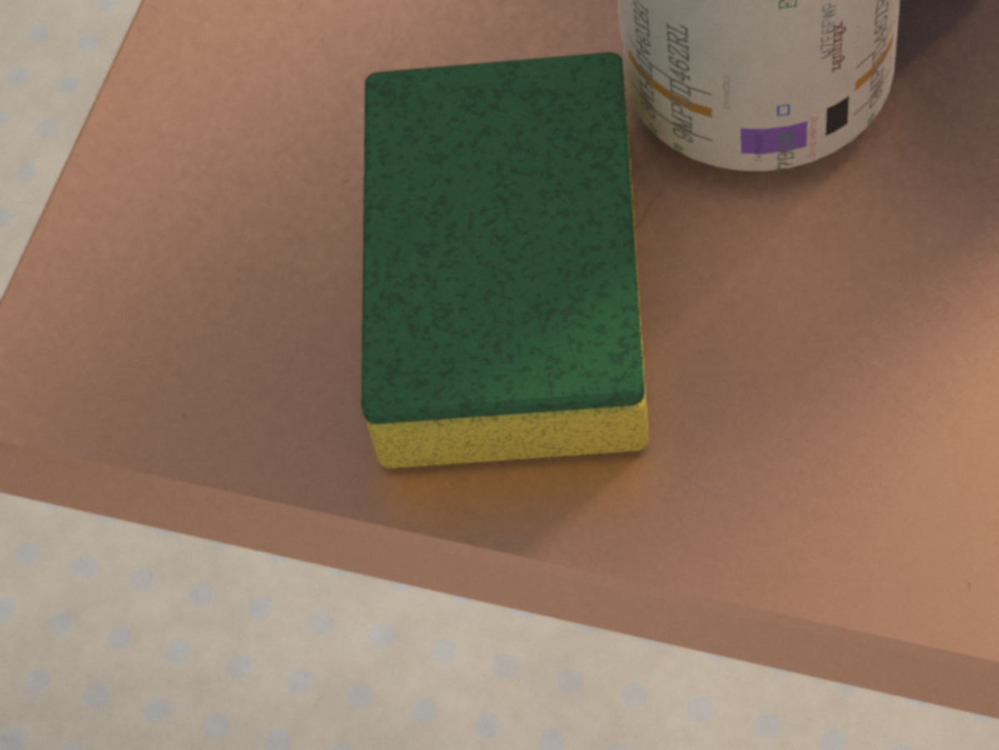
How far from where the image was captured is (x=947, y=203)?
55.4cm

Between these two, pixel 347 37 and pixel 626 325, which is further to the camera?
pixel 347 37

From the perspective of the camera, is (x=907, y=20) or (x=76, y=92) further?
(x=76, y=92)

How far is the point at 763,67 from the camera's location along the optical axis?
52.2 centimetres

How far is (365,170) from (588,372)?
83 millimetres

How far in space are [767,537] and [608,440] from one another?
0.145ft

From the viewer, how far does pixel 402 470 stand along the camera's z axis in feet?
1.74

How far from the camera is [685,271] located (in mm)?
552

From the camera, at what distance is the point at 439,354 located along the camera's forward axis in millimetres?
513

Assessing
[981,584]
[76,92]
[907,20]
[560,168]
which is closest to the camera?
[981,584]

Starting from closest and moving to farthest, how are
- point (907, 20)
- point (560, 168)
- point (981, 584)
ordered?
point (981, 584), point (560, 168), point (907, 20)

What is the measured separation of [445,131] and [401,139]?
1.1cm

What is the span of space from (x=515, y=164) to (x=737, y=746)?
92.4cm

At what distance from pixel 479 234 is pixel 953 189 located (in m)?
0.12

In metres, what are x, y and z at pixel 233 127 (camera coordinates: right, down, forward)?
(-0.073, -0.067, 0.591)

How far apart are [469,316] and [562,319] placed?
22mm

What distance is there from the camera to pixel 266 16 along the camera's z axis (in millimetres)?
610

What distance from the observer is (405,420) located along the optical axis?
509mm

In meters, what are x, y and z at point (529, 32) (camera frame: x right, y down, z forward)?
(0.008, -0.094, 0.597)

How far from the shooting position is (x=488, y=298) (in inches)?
20.45

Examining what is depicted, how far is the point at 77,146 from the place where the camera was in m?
0.59

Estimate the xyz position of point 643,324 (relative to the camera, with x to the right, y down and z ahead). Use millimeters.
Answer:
(36, -13, 545)
